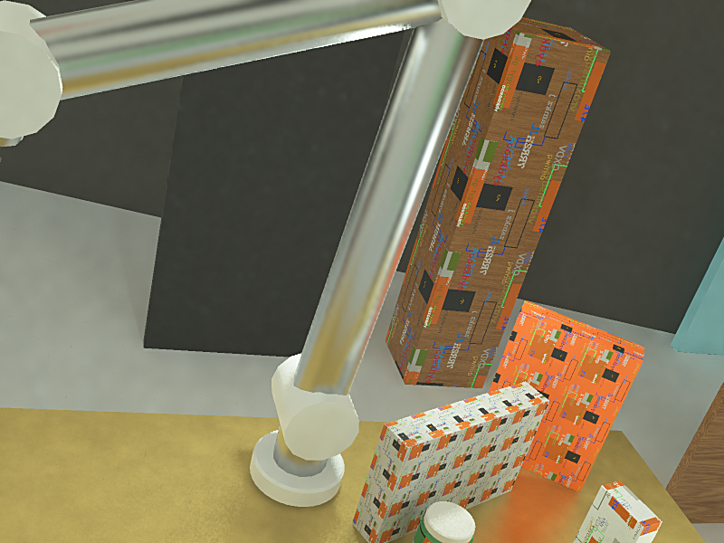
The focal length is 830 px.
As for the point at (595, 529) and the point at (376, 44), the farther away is the point at (376, 44).
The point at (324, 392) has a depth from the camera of 4 ft.
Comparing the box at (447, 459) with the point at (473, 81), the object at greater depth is the point at (473, 81).
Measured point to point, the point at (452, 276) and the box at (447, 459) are 5 ft apart.
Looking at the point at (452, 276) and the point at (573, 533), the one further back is the point at (452, 276).
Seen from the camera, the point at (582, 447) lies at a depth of 5 ft.
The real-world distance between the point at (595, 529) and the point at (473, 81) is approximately 6 ft.
